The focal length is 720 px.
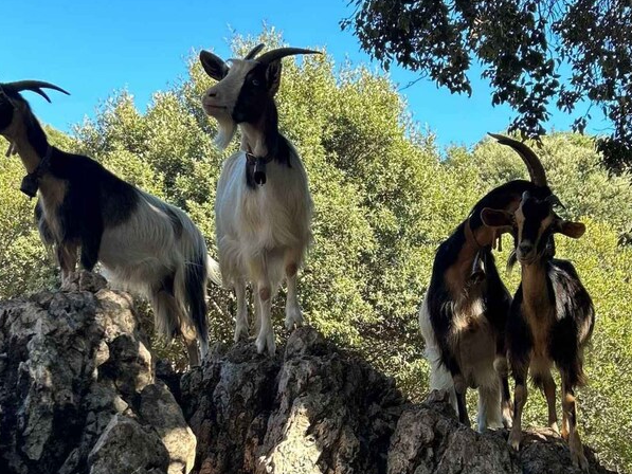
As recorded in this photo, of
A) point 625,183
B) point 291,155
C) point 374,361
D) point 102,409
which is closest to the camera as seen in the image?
point 102,409

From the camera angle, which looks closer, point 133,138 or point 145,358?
point 145,358

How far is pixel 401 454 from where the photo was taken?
4137 mm

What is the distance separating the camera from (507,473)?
3.89 meters

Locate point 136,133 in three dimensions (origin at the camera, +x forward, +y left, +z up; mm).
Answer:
(16578, 4181, 2397)

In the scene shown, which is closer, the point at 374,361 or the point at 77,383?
the point at 77,383

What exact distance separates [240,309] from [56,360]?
174 cm

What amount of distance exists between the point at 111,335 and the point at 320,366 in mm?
1368

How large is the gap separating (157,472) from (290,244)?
2159 millimetres

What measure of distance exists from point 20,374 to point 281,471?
1.65 metres

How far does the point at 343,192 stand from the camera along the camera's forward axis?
14.8 m

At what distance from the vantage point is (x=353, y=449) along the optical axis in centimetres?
422

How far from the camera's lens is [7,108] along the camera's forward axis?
223 inches

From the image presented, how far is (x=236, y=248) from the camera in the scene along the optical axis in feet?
18.2

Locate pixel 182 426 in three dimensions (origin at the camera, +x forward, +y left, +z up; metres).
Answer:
(4.29, 0.80, -1.15)

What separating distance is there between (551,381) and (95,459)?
281cm

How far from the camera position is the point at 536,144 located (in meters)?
7.33

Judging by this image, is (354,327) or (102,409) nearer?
(102,409)

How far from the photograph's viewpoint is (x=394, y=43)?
267 inches

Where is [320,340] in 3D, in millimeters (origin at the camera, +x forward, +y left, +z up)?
(4847, -28, -700)

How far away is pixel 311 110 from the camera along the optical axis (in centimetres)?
1582

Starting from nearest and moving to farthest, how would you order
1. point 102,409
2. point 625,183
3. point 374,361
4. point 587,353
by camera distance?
point 102,409
point 587,353
point 374,361
point 625,183

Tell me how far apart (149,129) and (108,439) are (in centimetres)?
1341
